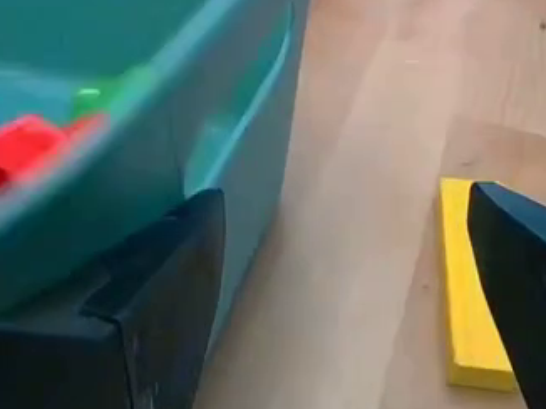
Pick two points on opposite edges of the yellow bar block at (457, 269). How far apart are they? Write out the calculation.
True size ≈ 6.9 cm
Edges: (440, 185), (483, 387)
Apparent size = √((483 − 440)² + (387 − 185)²) = 207 px
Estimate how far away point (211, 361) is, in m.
0.169
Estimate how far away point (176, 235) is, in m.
0.083
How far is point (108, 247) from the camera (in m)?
0.082
